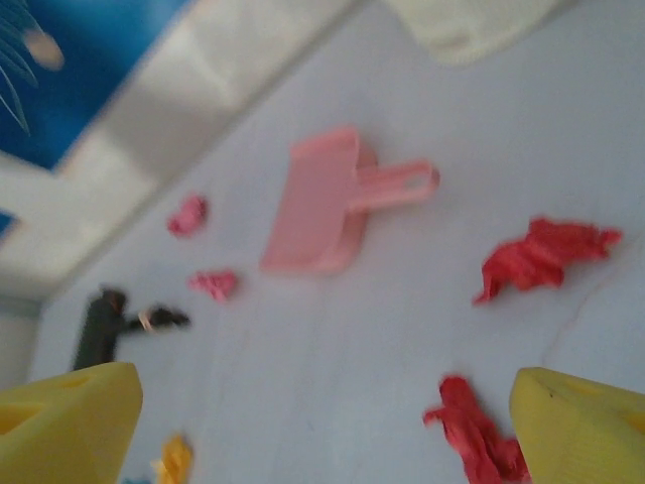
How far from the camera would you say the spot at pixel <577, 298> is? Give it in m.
Depth: 0.221 metres.
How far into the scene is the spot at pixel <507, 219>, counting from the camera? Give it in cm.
The spot at pixel <507, 219> sits about 26.3 centimetres away.
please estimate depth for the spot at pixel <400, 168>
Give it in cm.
Roughly 28.7 centimetres.
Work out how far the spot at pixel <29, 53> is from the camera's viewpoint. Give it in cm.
About 45.9 centimetres.
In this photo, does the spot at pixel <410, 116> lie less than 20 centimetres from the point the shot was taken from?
Nope
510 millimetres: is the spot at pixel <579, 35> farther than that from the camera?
Nope
